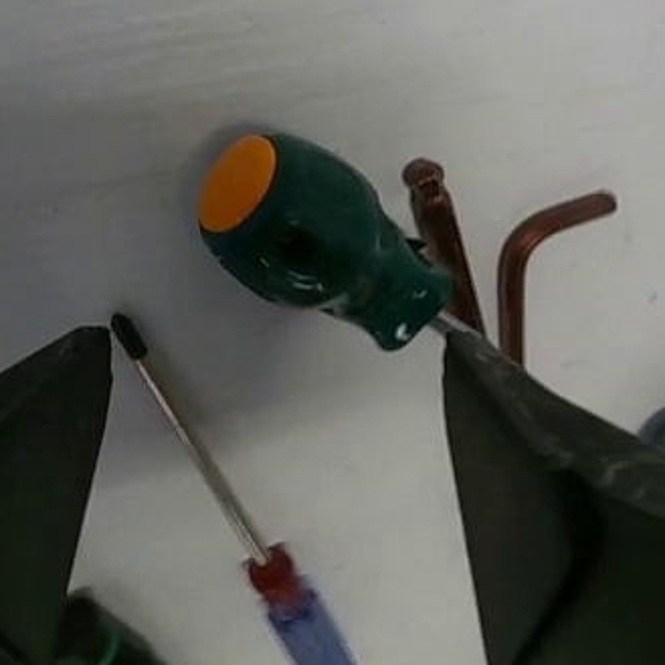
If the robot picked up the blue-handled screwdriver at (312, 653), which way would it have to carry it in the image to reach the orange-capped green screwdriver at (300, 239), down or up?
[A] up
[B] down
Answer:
[A]
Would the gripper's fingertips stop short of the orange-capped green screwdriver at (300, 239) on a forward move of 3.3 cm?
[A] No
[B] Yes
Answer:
[A]
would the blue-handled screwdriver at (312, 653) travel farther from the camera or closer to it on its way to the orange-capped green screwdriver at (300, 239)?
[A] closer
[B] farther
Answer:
[A]
